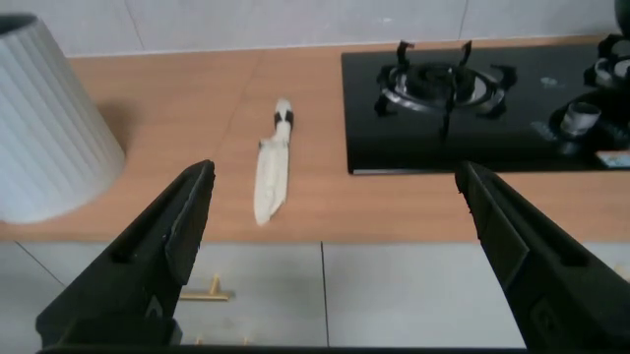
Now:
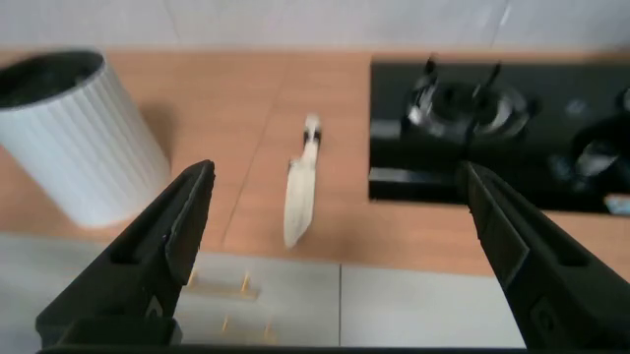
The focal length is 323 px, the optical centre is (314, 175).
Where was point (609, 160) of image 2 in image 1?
[593, 118]
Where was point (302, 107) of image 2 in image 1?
[273, 95]
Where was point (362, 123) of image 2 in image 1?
[337, 105]
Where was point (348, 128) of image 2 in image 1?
[322, 110]
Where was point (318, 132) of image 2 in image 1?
[290, 113]
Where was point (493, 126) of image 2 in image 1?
[471, 100]
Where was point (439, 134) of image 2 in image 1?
[417, 109]
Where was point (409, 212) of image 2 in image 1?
[393, 183]
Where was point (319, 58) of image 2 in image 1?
[289, 54]
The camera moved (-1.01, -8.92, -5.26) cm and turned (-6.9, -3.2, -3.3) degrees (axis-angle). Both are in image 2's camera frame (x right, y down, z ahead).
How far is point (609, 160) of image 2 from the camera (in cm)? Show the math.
Same point in image 1: (593, 118)
Lens distortion: small
Without the rotation = (593, 118) rotated by (6.9, 3.2, 3.3) degrees = (639, 91)
Shift in y = 91 - 160 = -69 px
Pixels from centre = 91 - 175 = -84 px
Depth = (focal length * move down - pixels from centre * move ahead) / shift = (323 * (-8.92) - (-84) * (-5.26)) / (-69) = (-2881.16 - 441.84) / (-69) = -3323 / (-69) = 48.2 cm
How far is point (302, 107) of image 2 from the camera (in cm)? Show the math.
Same point in image 1: (273, 95)
Lens distortion: small
Without the rotation = (273, 95) rotated by (6.9, 3.2, 3.3) degrees = (296, 51)
Shift in y = 51 - 107 = -56 px
Pixels from centre = 51 - 175 = -124 px
Depth = (focal length * move down - pixels from centre * move ahead) / shift = (323 * (-8.92) - (-124) * (-5.26)) / (-56) = (-2881.16 - 652.24) / (-56) = -3533.4 / (-56) = 63.1 cm
